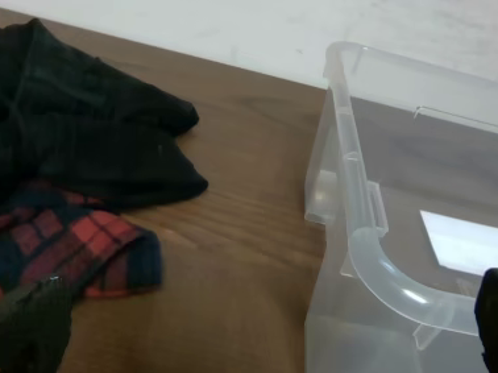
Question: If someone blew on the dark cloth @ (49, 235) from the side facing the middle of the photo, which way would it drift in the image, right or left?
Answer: left

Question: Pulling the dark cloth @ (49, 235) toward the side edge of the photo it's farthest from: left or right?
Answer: right

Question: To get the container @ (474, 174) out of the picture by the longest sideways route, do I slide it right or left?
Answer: left

